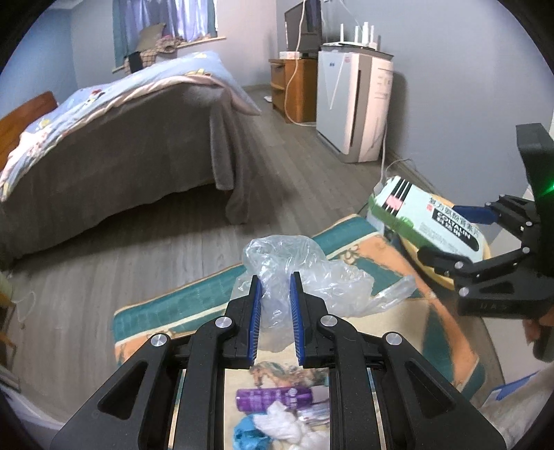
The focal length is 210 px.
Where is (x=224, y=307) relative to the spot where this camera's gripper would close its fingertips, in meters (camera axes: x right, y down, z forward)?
(-0.077, 0.079, 0.159)

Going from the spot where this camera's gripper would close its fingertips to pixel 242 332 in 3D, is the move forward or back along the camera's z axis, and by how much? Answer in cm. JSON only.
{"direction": "back", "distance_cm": 5.6}

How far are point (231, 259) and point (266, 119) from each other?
129.3 centimetres

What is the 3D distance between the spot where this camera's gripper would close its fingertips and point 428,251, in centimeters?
12.7

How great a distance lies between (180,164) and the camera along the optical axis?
57.9 centimetres

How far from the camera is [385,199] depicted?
6.62 inches

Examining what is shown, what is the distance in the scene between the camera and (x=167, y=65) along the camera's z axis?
494mm

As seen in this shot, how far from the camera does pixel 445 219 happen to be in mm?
155

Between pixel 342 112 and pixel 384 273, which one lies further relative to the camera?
pixel 342 112

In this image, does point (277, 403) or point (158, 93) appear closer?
point (277, 403)

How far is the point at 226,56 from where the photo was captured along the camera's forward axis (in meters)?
2.11

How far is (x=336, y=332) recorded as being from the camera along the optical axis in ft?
0.23

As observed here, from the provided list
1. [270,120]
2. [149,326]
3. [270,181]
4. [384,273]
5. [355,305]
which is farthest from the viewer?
[270,120]

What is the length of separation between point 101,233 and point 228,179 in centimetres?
66.9

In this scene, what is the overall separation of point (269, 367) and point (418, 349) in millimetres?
213

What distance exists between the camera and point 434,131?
655 millimetres

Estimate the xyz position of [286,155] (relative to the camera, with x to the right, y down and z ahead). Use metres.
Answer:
(0.047, -0.385, 1.073)

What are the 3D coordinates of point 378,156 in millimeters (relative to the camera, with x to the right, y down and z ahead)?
(555, -398, 1032)

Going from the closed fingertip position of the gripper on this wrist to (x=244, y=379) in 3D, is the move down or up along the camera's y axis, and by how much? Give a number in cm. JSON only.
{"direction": "down", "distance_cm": 16.1}

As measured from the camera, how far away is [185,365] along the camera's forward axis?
62mm

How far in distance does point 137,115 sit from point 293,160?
2.481ft

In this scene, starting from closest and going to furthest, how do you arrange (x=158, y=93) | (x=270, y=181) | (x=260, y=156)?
(x=158, y=93)
(x=270, y=181)
(x=260, y=156)

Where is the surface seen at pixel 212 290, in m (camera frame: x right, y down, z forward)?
(-0.098, 0.094, 0.304)

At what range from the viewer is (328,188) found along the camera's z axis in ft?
2.83

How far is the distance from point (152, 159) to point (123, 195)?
0.603 feet

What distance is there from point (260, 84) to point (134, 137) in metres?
2.68

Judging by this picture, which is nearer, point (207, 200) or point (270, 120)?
point (207, 200)
